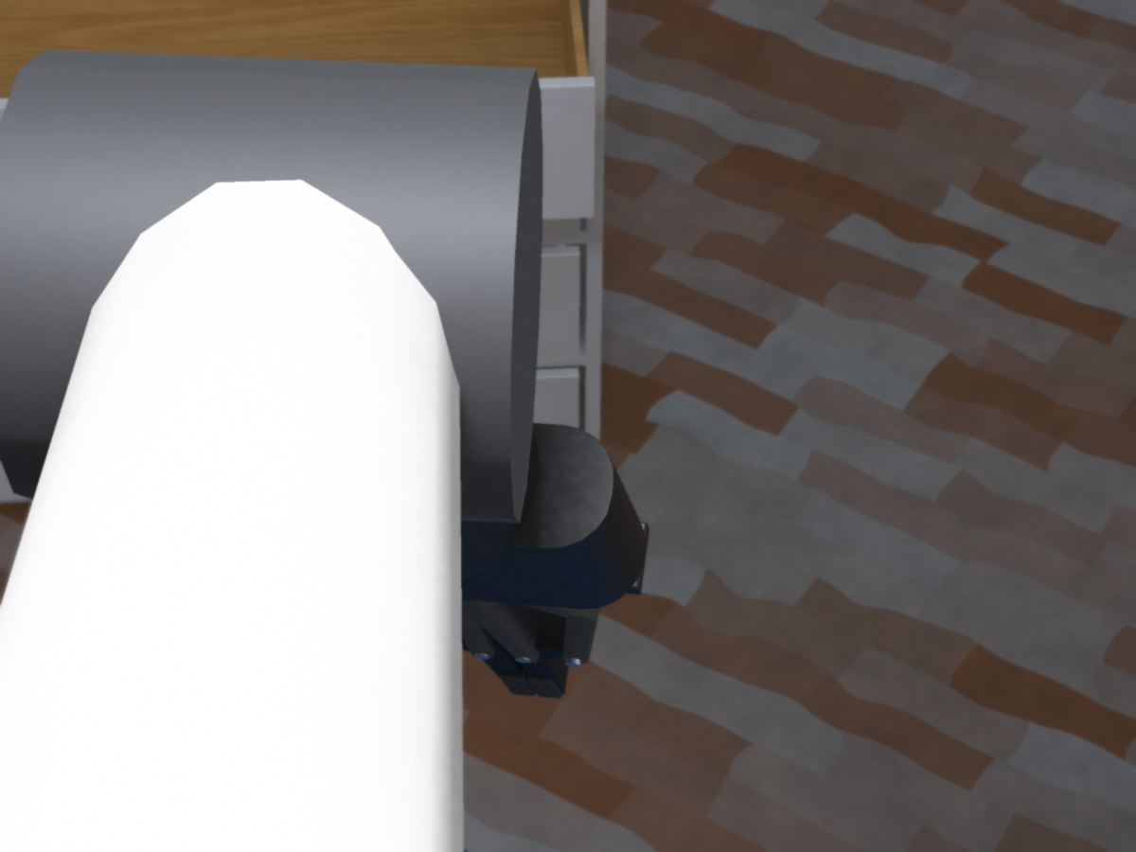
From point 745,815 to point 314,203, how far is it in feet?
5.73

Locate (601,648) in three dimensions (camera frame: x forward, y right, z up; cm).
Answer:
(229.7, 3.1, -20.5)

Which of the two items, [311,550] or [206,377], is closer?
[311,550]

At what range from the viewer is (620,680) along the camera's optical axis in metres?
2.27

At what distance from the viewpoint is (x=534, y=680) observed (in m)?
0.76

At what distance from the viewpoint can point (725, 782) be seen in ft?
7.18

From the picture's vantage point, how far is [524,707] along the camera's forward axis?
2.25 metres

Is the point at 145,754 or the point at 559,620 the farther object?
the point at 559,620

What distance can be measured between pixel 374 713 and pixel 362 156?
0.562 ft

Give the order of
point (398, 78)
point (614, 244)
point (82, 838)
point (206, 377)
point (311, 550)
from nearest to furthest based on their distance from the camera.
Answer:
point (82, 838)
point (311, 550)
point (206, 377)
point (398, 78)
point (614, 244)

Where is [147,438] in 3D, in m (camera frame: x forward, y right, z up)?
(0.385, -0.065, -0.002)

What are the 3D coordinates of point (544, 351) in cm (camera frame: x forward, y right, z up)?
(232.0, -2.2, 6.9)

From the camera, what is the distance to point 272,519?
0.36 m

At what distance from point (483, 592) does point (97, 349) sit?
0.23 meters

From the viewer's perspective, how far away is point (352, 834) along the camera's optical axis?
30.6cm

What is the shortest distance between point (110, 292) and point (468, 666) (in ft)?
6.01

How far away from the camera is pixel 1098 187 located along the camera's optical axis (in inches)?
109.46

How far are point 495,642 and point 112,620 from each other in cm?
39.7

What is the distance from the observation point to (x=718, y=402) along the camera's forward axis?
253.2cm

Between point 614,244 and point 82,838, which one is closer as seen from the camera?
point 82,838

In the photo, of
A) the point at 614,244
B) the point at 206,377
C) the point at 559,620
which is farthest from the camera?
the point at 614,244

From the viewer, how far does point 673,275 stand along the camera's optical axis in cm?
267.3

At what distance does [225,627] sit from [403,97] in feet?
0.60
